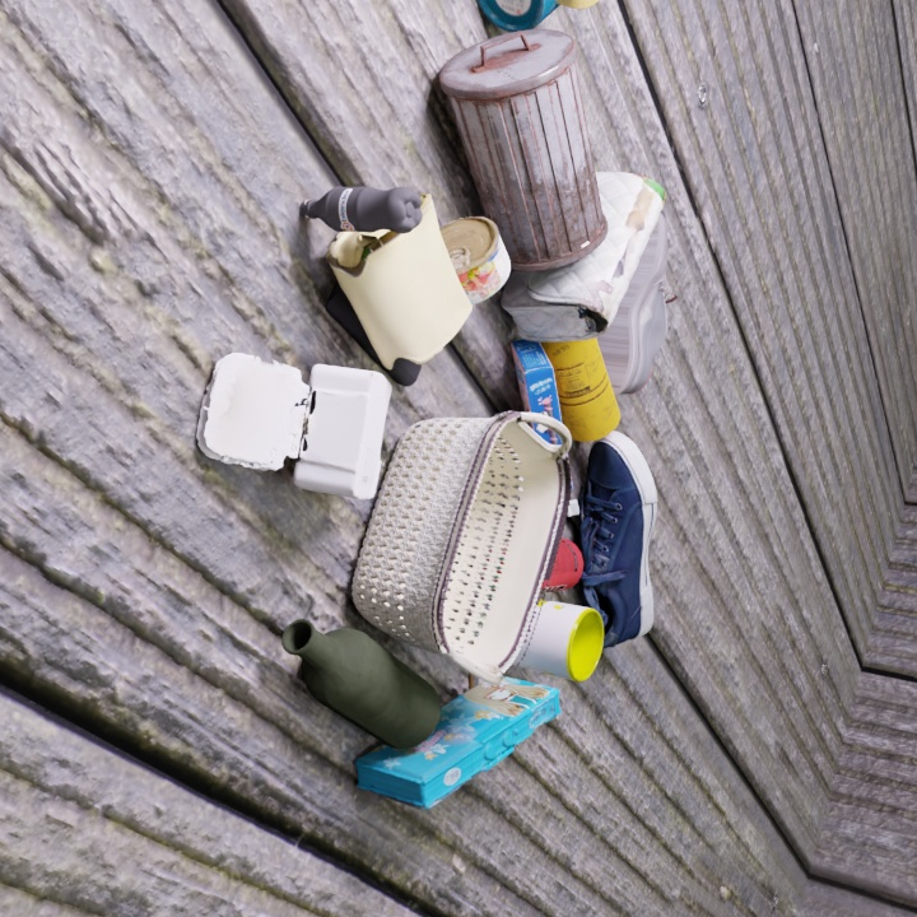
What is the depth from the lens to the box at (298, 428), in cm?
94.7
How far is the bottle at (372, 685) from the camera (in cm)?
105.1
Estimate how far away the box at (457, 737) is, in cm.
118.1
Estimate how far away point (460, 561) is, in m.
1.04
